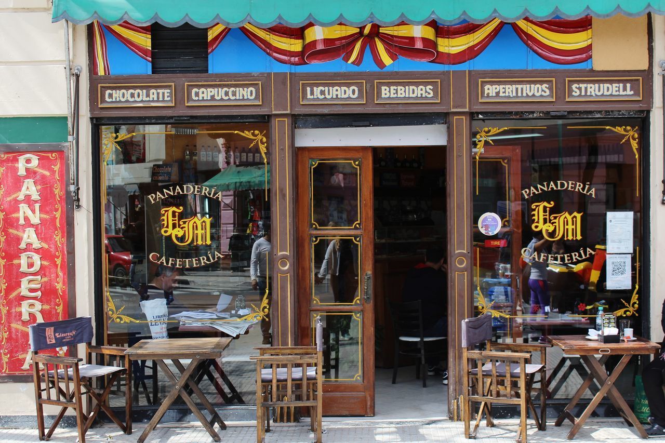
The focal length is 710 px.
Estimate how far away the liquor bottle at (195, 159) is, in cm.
660.2
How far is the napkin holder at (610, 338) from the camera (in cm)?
589.1
